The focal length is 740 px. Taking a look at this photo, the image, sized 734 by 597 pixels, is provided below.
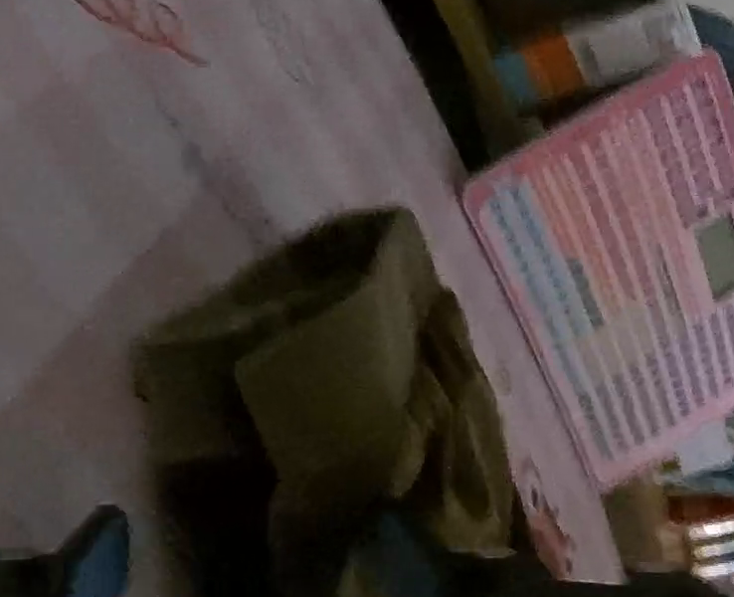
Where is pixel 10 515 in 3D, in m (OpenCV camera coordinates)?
(-0.079, 0.049, 0.148)

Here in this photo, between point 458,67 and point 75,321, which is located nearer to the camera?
point 75,321

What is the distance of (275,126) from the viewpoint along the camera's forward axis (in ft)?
0.98

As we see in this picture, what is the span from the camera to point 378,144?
386 mm

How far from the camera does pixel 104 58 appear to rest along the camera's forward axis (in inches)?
8.55

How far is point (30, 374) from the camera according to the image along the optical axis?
164mm

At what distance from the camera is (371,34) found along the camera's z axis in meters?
0.43

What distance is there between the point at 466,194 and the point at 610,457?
10.86 inches

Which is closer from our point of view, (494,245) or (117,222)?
(117,222)

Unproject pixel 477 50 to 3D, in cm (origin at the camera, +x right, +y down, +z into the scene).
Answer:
(7.9, -16.9, 48.5)

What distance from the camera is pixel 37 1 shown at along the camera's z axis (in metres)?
0.20

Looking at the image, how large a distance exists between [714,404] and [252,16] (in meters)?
0.51

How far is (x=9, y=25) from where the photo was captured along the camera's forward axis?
0.18m

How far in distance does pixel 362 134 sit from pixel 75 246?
211 millimetres

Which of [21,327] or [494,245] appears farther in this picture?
[494,245]

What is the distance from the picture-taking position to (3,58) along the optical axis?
180mm

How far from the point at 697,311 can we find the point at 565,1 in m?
0.26

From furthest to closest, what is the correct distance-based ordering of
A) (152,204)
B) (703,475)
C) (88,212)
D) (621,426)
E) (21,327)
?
(703,475), (621,426), (152,204), (88,212), (21,327)

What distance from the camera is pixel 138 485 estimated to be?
0.607ft

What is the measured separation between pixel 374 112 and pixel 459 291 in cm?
11.4

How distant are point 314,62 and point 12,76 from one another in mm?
191

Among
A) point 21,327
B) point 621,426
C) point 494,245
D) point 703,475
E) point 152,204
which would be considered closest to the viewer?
point 21,327

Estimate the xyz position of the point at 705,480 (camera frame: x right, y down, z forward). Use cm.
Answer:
(36.6, 18.5, 71.4)
